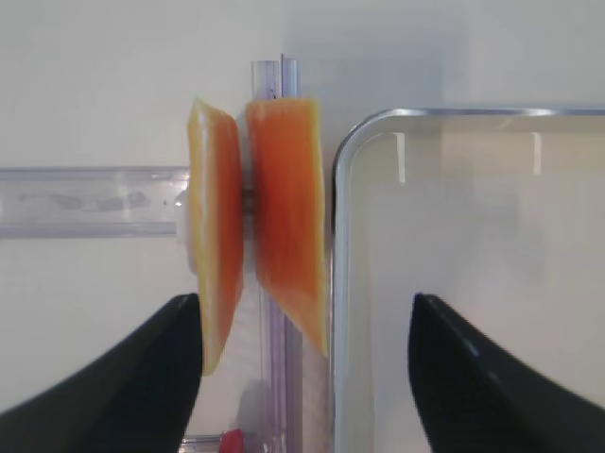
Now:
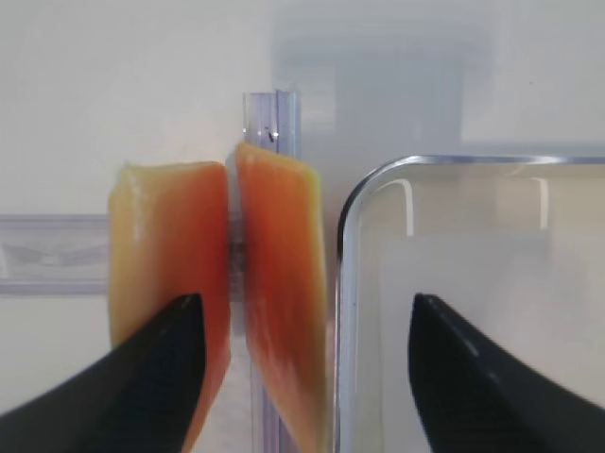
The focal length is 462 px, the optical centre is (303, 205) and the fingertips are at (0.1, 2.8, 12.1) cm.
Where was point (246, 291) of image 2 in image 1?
[256, 229]
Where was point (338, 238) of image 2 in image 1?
[332, 183]
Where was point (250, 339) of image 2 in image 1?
[261, 270]
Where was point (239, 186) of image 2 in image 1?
[250, 138]
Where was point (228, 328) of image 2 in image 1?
[242, 263]
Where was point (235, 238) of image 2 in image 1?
[246, 185]
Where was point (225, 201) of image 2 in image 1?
[238, 153]
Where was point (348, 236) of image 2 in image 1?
[340, 182]
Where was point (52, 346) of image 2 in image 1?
[90, 282]
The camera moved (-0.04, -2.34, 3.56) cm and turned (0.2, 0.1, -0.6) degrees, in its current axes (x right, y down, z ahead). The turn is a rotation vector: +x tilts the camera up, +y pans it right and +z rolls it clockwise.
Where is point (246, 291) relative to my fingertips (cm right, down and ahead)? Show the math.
Match in image 1: (256, 229)
Lens distortion: small
With the camera's turn undone = (256, 229) rotated by (-0.2, -0.1, 0.6) degrees = (255, 230)
Shift in y = 230 - 291 = -61 px
Pixels from centre = 230 - 205 = 25 px
Depth = (focal length * move down - pixels from centre * move ahead) / shift = (462 * (-2.34) - 25 * 3.56) / (-61) = (-1081.08 - 89) / (-61) = -1170.08 / (-61) = 19.2 cm
Right of the camera = (x - centre x) * depth / focal length = (246 - 303) * 19.2 / 462 = -2.4 cm
Down from the camera = (y - centre y) * depth / focal length = (291 - 205) * 19.2 / 462 = 3.6 cm
Offset = (right, down, depth) - fingertips = (-2.4, 3.6, 19.2) - (0.1, 2.8, 12.1) = (-2.5, 0.8, 7.1) cm
Is that point where the fingertips would close? no
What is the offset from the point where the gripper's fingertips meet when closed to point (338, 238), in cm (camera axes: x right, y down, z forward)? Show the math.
Match in image 1: (332, 183)
Lens distortion: small
With the camera's turn undone = (332, 183) rotated by (-0.2, -0.1, 0.6) degrees = (331, 185)
Shift in y = 185 - 238 = -53 px
Pixels from centre = 185 - 205 = -20 px
Depth = (focal length * move down - pixels from centre * move ahead) / shift = (462 * (-2.34) - (-20) * 3.56) / (-53) = (-1081.08 - (-71.2)) / (-53) = -1009.88 / (-53) = 19.1 cm
Right of the camera = (x - centre x) * depth / focal length = (338 - 303) * 19.1 / 462 = 1.4 cm
Down from the camera = (y - centre y) * depth / focal length = (238 - 205) * 19.1 / 462 = 1.4 cm
Offset = (right, down, depth) - fingertips = (1.4, 1.4, 19.1) - (0.1, 2.8, 12.1) = (1.3, -1.4, 7.0) cm
Is that point where the fingertips would close? no
